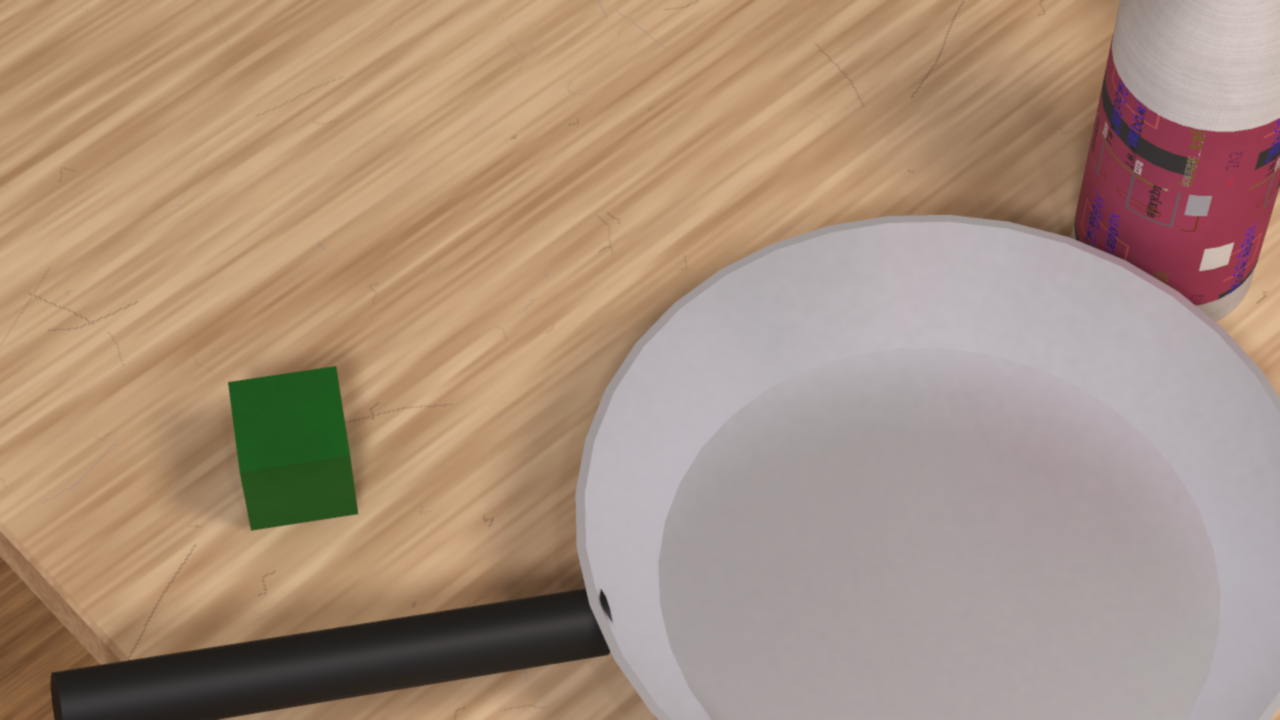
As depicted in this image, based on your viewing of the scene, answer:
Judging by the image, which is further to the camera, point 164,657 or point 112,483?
point 112,483

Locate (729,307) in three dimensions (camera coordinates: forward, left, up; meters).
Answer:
(0.999, -0.030, 0.018)

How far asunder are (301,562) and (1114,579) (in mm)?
270

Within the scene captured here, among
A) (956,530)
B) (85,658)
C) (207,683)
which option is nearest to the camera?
(207,683)

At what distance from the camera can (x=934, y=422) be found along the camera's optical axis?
101.0 centimetres

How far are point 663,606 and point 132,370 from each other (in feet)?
0.683

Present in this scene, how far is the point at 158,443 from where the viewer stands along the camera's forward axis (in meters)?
1.009

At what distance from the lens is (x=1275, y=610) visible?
940 millimetres

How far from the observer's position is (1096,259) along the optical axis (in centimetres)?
100.1

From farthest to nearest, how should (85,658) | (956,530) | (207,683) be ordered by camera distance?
1. (85,658)
2. (956,530)
3. (207,683)

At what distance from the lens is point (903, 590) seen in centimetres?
97.2

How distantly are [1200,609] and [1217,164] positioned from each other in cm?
14.6

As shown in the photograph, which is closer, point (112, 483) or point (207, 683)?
point (207, 683)

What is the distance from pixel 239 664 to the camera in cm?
88.5

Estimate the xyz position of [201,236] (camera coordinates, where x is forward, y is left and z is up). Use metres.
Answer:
(1.060, 0.158, 0.044)

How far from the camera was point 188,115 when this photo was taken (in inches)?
42.98

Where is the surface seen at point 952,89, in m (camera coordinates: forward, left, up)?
(1.101, -0.117, 0.101)

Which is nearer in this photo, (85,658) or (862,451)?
(862,451)

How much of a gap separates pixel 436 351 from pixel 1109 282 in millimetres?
234

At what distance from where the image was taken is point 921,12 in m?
1.123

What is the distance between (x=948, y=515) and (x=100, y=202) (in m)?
0.328

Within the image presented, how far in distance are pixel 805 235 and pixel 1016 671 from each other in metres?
0.165

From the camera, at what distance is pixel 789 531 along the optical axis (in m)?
0.985
